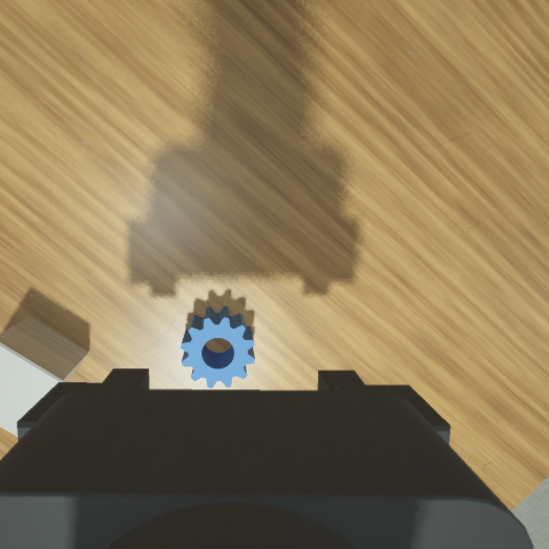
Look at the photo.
The lateral shift required before the jaws line up with the gear is 0.010 metres left.
Only counting the approach direction, the point at (359, 343) is forward of the fingertip plane by 0.060 metres.
Measured at the fingertips, my distance to the cube is 0.095 metres.
Getting the TCP in line with the point at (299, 299) takes 0.034 metres right and 0.020 metres up.
The left-right offset of the point at (359, 343) with respect to the end effector is 0.067 metres right.
As far as I can tell, the gear is 0.192 metres from the camera.
